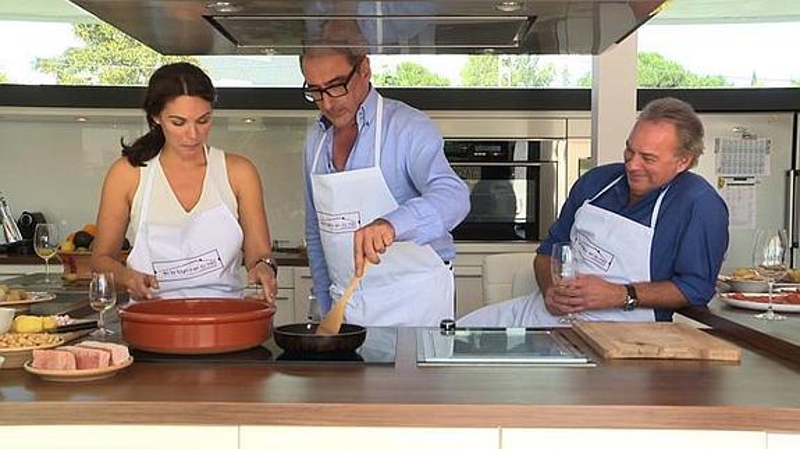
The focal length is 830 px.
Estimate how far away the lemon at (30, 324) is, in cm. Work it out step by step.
Edge pixels: (12, 325), (43, 325)
Actual size: about 6.5 cm
Size in the image = 43 - 12 = 31 px
Distance from the camera = focal length * actual size / size in the image = 830 * 6.5 / 31 = 174.0 cm
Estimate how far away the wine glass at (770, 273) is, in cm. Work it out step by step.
Edge pixels: (770, 232), (770, 319)
Actual size: about 23.6 cm
Size in the image = 319 - 232 = 87 px
Distance from the camera = focal length * actual size / size in the image = 830 * 23.6 / 87 = 225.1 cm
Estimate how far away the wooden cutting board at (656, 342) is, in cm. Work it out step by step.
Edge pixels: (582, 339), (730, 342)
Actual size: about 30.5 cm
Size in the image = sqrt((730 - 582)^2 + (342 - 339)^2) = 148 px
Distance from the camera = focal length * actual size / size in the image = 830 * 30.5 / 148 = 171.0 cm
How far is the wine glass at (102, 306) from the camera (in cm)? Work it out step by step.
Edge pixels: (102, 273), (102, 336)
Actual size: about 12.9 cm
Size in the image = 336 - 273 = 63 px
Distance from the camera = focal length * actual size / size in the image = 830 * 12.9 / 63 = 170.0 cm
